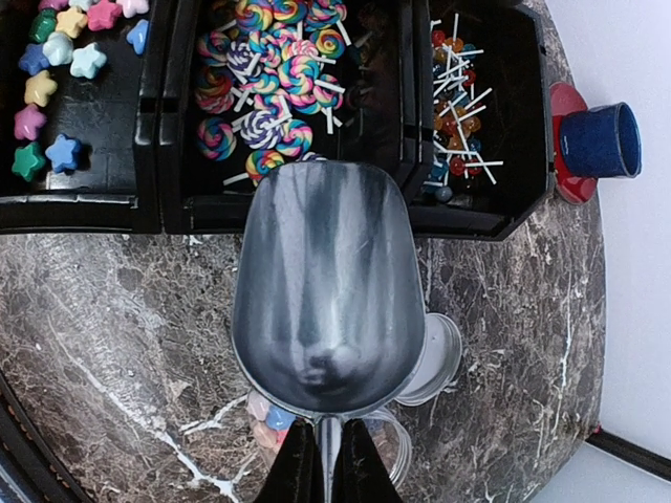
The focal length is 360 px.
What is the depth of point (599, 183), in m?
0.433
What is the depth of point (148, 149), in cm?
13.1
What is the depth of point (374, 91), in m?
0.188
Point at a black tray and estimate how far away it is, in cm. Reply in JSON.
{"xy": [108, 112], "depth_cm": 18.2}
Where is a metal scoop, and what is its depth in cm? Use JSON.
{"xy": [329, 309], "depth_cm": 9.5}
